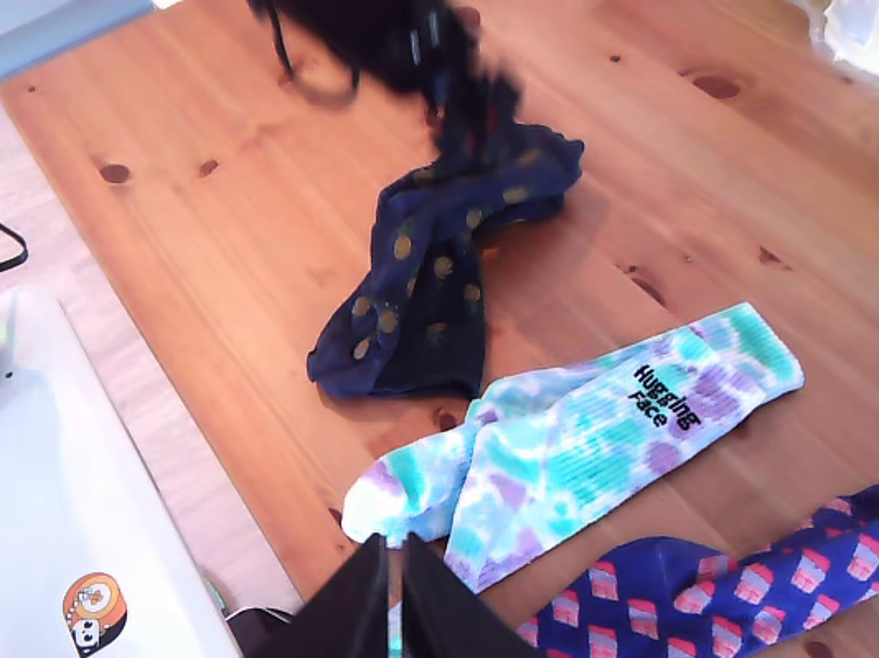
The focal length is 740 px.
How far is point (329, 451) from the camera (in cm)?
50.1
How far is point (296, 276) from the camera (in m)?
0.583
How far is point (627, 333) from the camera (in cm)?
52.3
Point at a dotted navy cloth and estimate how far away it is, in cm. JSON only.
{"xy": [406, 333], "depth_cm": 51.7}
